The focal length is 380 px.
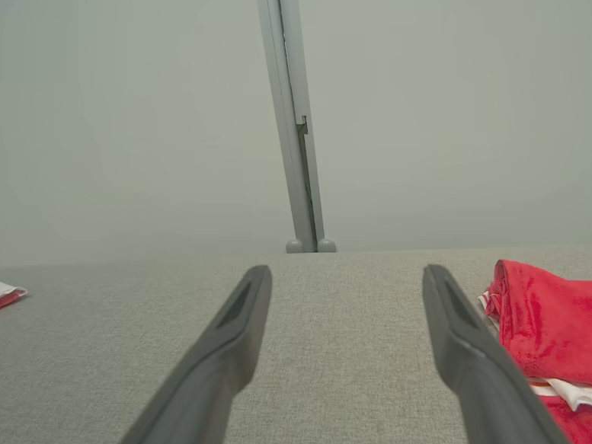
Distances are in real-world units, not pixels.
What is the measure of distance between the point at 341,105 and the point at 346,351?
1.776 feet

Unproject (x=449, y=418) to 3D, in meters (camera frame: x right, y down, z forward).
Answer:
(0.099, 0.127, 0.226)

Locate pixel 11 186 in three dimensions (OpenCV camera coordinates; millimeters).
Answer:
(-667, -83, 945)

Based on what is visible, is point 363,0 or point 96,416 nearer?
point 96,416

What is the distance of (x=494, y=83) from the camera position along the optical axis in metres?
0.65

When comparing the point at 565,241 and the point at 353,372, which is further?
the point at 565,241

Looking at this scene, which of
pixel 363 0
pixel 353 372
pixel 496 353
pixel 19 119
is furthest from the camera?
pixel 19 119

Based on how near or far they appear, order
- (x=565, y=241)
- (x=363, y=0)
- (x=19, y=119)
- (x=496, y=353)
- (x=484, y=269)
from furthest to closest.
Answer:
(x=19, y=119) > (x=565, y=241) > (x=363, y=0) > (x=484, y=269) > (x=496, y=353)

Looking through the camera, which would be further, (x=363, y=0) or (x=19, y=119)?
(x=19, y=119)

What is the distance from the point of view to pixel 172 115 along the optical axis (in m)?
0.80

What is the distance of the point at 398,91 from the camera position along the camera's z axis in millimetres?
690

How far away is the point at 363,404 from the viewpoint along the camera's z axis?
0.25m

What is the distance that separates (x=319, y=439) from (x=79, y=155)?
0.86m

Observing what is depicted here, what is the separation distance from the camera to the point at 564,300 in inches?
10.64

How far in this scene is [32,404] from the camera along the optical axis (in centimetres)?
29.9

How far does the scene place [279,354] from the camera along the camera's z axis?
306 mm

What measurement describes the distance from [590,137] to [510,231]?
0.748 ft

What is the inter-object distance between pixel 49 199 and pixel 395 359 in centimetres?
94.6

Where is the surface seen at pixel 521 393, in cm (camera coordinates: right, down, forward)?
(4.1, 3.1, 6.2)

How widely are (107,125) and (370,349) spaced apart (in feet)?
2.53

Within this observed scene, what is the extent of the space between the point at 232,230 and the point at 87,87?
0.41 metres

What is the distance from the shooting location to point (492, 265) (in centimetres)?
40.9

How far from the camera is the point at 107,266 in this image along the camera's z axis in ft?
1.85
